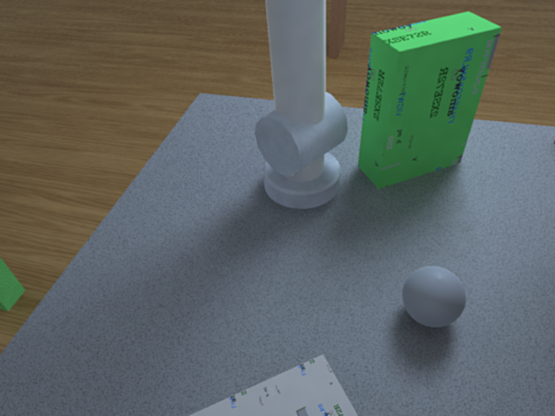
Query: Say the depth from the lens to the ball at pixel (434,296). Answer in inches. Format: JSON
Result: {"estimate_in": 17.8}
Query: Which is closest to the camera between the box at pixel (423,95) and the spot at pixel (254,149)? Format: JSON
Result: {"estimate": "box at pixel (423,95)"}
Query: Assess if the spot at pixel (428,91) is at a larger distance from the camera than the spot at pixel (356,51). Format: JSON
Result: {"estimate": false}
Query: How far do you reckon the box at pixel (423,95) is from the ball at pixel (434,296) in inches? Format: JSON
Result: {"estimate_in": 10.7}
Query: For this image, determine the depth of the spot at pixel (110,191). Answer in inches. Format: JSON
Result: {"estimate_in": 73.9}
